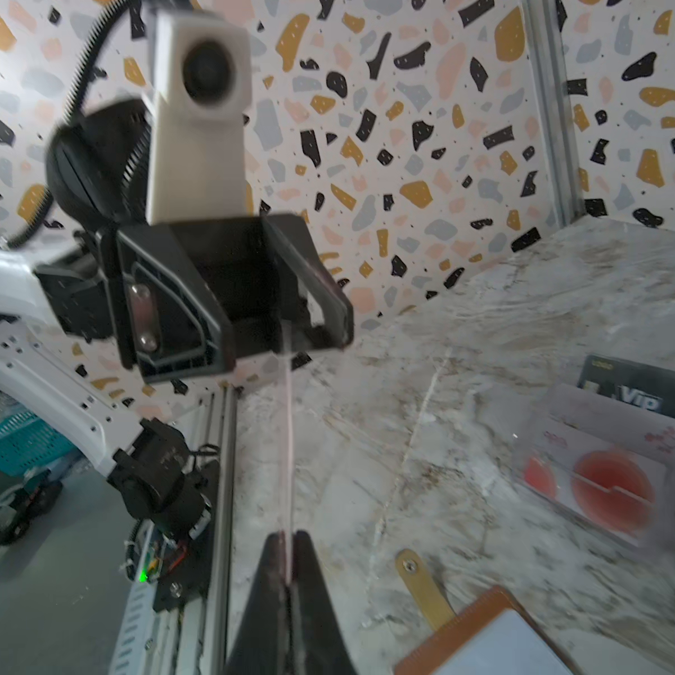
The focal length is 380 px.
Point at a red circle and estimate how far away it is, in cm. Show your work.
Location: (612, 509)
Edges: (607, 528), (619, 452)
Apparent size = sqrt((619 - 607)^2 + (528 - 452)^2) = 77 px
True size: about 5.5 cm
Depth = focal length * true size / apparent size = 380 * 5.5 / 77 = 27.1 cm
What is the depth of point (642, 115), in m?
0.52
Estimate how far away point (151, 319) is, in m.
0.17
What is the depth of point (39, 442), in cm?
84.5
